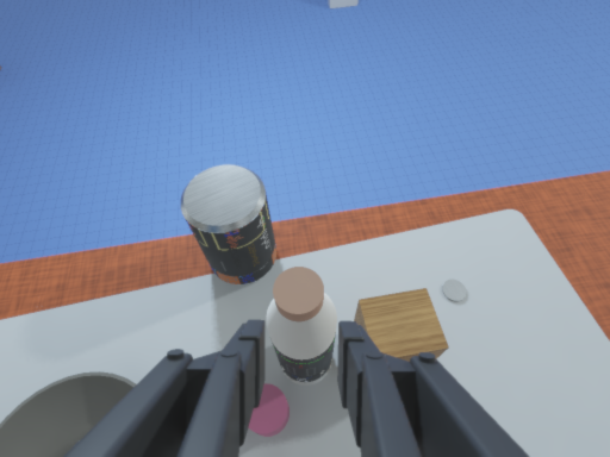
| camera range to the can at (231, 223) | 301 millimeters |
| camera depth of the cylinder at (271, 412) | 297 millimeters |
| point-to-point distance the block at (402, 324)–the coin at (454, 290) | 116 millimeters |
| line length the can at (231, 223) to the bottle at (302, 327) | 114 millimeters |
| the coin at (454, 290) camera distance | 378 millimeters |
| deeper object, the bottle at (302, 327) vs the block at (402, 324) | The block |
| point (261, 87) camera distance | 1559 millimeters |
